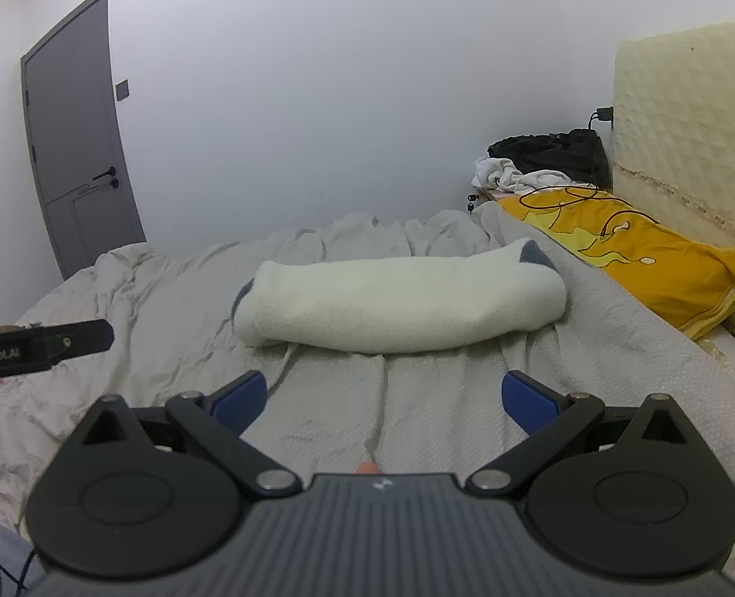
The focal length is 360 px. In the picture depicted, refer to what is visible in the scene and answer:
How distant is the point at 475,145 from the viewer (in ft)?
4.190

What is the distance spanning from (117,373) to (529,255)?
2.014 feet

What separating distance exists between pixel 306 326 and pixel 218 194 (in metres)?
1.305

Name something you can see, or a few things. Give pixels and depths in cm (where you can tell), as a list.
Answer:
- yellow pillow (666, 267): 36.6 cm
- grey door (77, 153)

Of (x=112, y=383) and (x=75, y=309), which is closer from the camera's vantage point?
(x=112, y=383)

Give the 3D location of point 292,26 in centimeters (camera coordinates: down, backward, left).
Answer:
(-104.4, -111.9, 30.4)

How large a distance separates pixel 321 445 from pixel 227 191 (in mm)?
1415

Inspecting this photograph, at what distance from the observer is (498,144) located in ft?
3.759

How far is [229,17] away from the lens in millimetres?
1103

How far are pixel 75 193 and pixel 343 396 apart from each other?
213.4cm

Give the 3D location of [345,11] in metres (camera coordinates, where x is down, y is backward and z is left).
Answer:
(-1.077, -1.076, 0.097)

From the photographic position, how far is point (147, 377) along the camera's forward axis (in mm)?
477

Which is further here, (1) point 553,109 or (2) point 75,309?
(1) point 553,109

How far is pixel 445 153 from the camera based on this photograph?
1309mm

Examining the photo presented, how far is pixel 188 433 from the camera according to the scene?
0.070 metres

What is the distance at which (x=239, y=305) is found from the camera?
17.76 inches

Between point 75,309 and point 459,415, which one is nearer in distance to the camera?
point 459,415

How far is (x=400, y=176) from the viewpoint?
4.499ft
